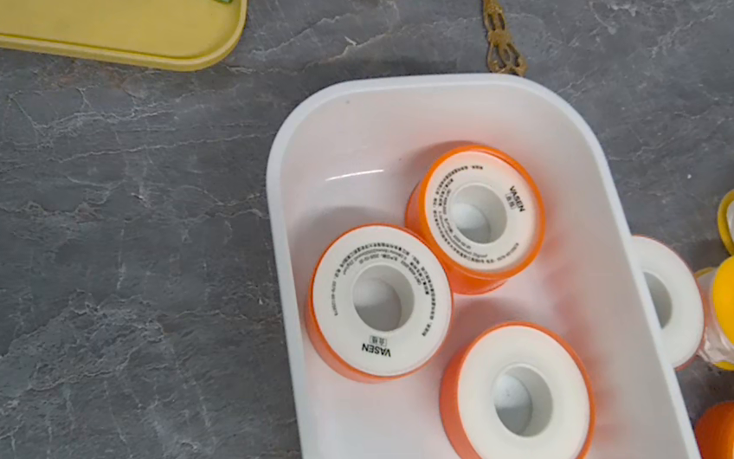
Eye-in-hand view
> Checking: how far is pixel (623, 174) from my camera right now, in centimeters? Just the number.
37
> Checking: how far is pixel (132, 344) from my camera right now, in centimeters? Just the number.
27
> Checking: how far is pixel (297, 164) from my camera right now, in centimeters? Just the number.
28
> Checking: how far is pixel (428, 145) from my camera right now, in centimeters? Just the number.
32
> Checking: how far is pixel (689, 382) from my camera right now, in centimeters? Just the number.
33
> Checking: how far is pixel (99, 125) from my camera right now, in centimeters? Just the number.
30
